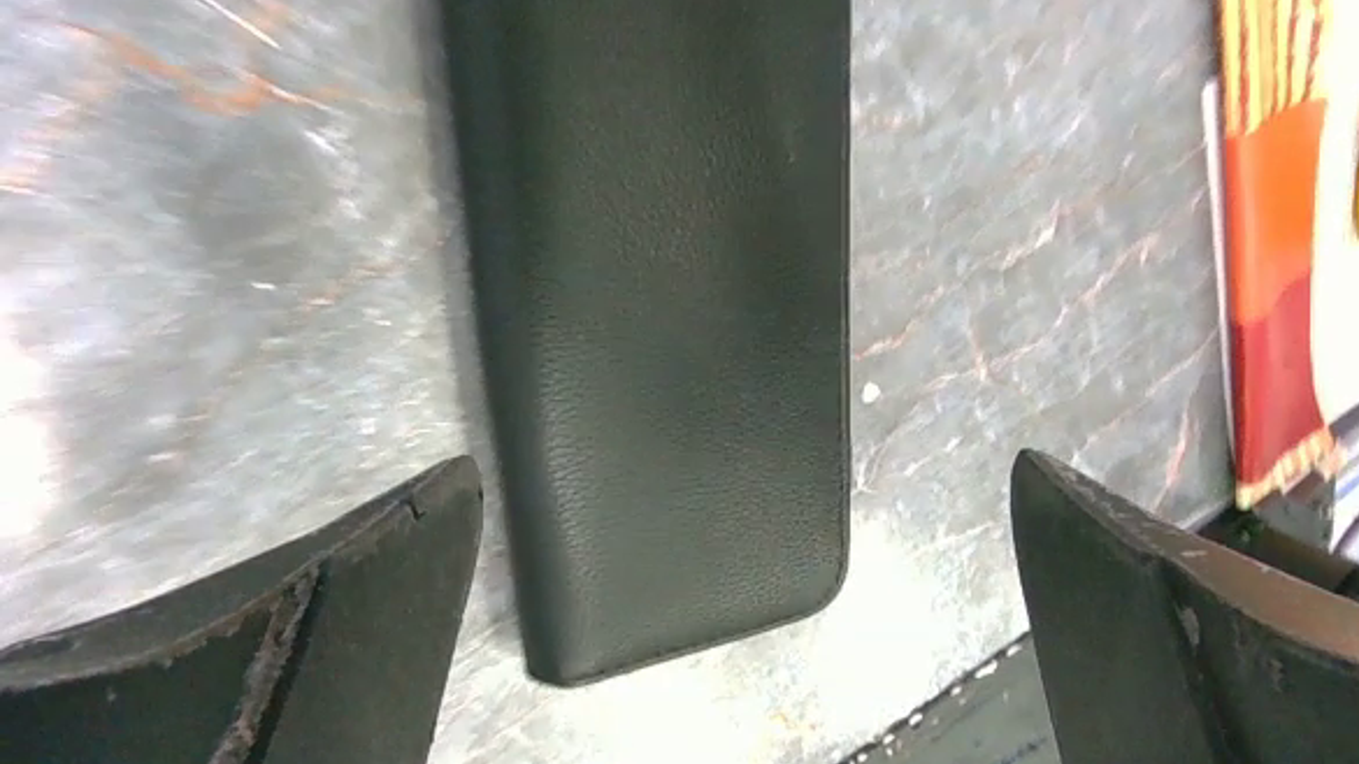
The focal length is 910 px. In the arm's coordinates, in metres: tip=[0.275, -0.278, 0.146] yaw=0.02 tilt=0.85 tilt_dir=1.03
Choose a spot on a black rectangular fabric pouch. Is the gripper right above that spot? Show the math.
Black rectangular fabric pouch: at (646, 24)
Where the gripper would land: (538, 370)
Error right in the image ~ 0.029 m
Error up in the image ~ 0.087 m
Image right, in the arm's axes = (cos(yaw), sin(yaw)) = (cos(0.02), sin(0.02)) = (1.000, 0.020)
Image up, in the arm's axes = (-sin(yaw), cos(yaw)) = (-0.020, 1.000)
Move = error right * image right + error up * image up = 0.029 * (1.000, 0.020) + 0.087 * (-0.020, 1.000) = (0.027, 0.088) m
Goal = tip + move = (0.275, -0.278) + (0.027, 0.088) = (0.302, -0.190) m
Length of the move = sqrt(0.027**2 + 0.088**2) = 0.092 m
Lined up (within 0.02 m)? 0.092 >= 0.02, so no
